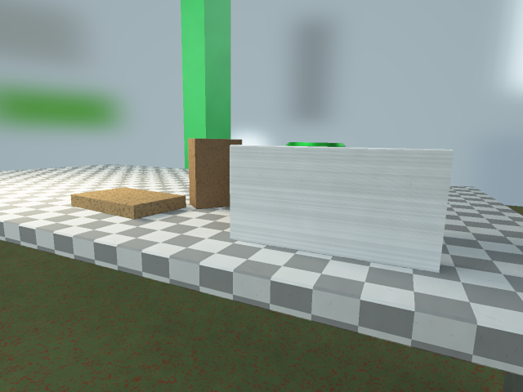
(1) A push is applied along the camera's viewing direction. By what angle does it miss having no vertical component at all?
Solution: 10°.
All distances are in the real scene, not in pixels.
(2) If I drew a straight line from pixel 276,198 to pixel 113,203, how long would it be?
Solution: 266 mm.
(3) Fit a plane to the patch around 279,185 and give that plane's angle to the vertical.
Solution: 0°.
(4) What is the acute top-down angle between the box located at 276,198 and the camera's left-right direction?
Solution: 24°.
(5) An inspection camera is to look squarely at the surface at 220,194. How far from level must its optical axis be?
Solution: 0°.
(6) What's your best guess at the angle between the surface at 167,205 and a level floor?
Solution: 90°.
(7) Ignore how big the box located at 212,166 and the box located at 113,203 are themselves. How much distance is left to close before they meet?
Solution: 12 mm.
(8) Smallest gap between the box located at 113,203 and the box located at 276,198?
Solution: 159 mm.
